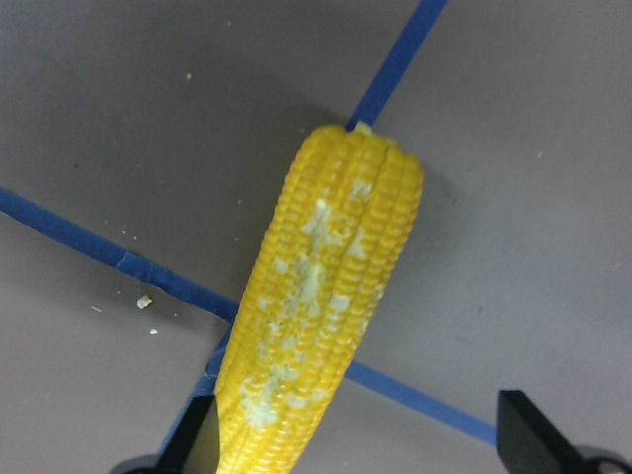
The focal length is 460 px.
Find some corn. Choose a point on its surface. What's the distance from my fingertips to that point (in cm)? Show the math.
Where the fingertips would meet: at (354, 403), depth: about 16.0 cm
Corn: at (346, 212), depth: about 15.5 cm
Ahead = object depth - fingertip depth = 15.5 - 16.0 = -0.5 cm
Right of the fingertips: about -0.3 cm
Down from the fingertips: about -6.6 cm
Total distance = sqrt(ahead^2 + right^2 + down^2) = sqrt((-0.5)^2 + (-0.3)^2 + (-6.6)^2) = 6.6 cm
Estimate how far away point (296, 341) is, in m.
0.164
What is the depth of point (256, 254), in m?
0.204
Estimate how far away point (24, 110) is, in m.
0.179
